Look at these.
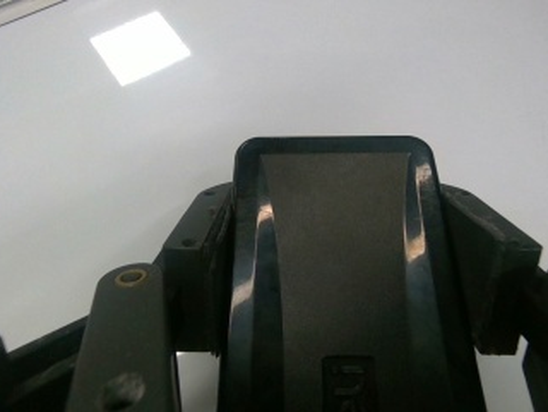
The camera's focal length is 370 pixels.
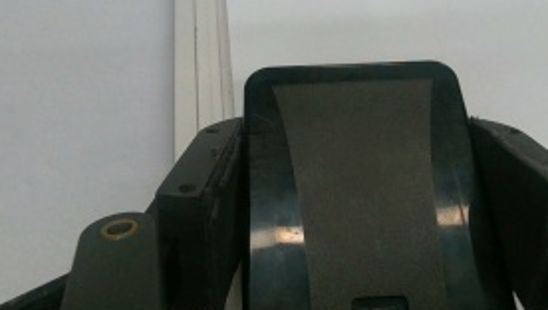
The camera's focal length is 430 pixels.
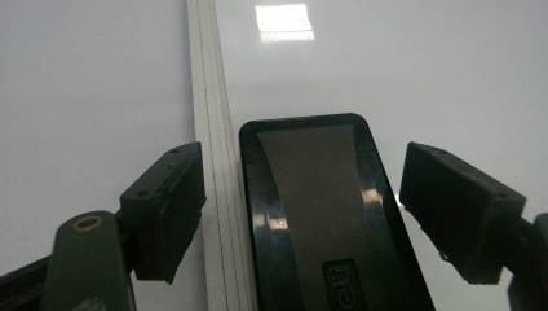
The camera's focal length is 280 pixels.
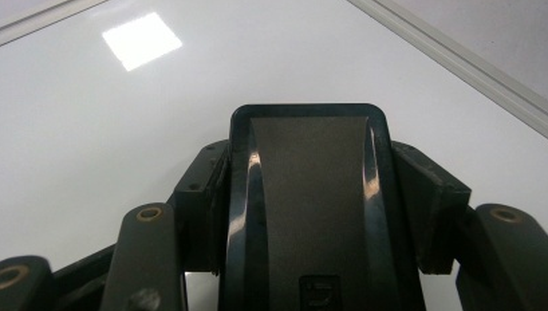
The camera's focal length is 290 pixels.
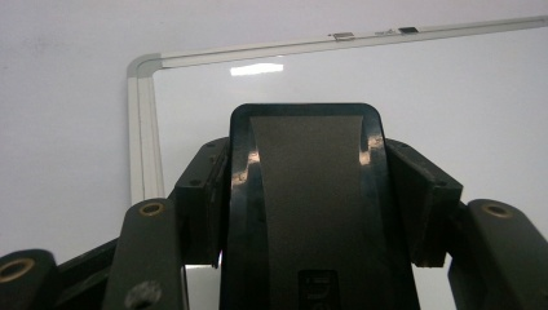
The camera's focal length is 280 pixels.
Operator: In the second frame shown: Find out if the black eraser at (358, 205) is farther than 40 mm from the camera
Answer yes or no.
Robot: yes
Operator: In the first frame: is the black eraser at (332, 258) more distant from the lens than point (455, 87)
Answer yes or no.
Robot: no
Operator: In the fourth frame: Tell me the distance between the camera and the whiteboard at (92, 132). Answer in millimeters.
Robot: 137
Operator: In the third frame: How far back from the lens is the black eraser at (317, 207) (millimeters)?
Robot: 95
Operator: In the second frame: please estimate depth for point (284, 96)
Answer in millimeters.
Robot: 91
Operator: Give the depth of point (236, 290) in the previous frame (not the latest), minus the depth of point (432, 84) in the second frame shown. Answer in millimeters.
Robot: -22
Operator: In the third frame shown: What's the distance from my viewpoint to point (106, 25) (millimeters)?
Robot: 177
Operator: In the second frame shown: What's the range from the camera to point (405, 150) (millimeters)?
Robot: 84
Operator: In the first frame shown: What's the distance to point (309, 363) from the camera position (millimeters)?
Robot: 70
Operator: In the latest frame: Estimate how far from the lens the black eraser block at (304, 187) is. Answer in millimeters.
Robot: 81
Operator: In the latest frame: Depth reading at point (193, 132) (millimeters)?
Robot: 186
